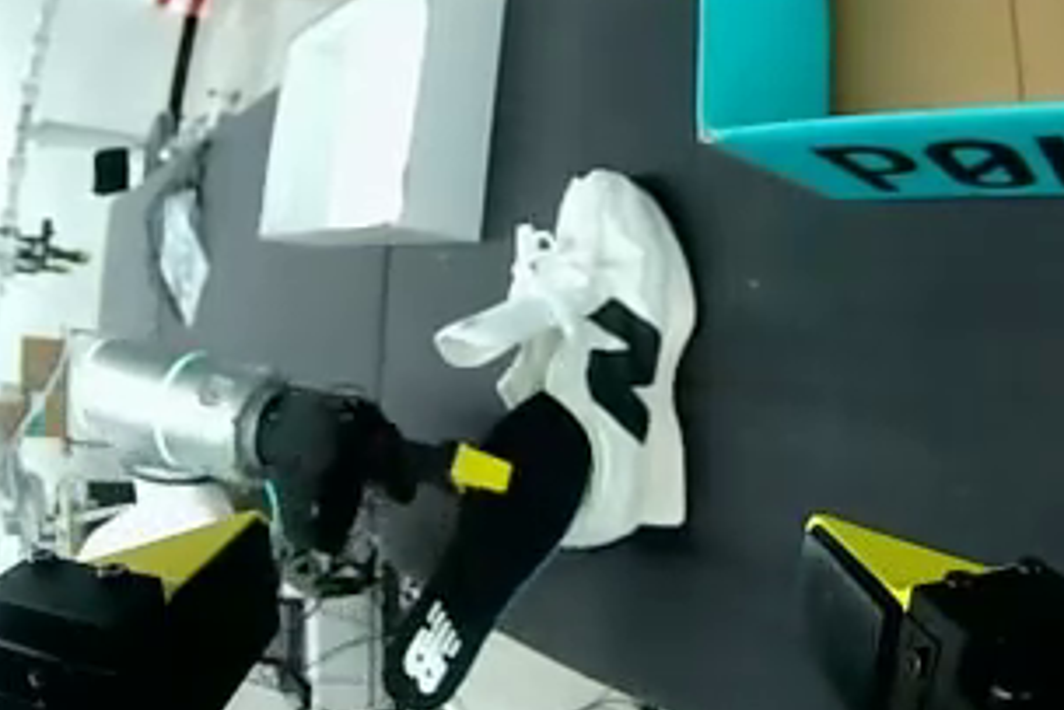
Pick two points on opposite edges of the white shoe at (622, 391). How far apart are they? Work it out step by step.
Real size ≈ 22.8 cm
Edge pixels: (519, 233), (684, 485)
Size in the image = √((684 − 519)² + (485 − 233)²) = 301 px
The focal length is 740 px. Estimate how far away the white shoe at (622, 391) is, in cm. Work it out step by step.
Distance = focal length × real size / size in the image = 740 × 22.8 / 301 = 56.1 cm
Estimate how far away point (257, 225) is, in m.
1.26
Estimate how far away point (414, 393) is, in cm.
83.0
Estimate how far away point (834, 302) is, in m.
0.47
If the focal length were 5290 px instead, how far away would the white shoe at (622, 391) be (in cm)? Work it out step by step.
Distance = focal length × real size / size in the image = 5290 × 22.8 / 301 = 400.7 cm
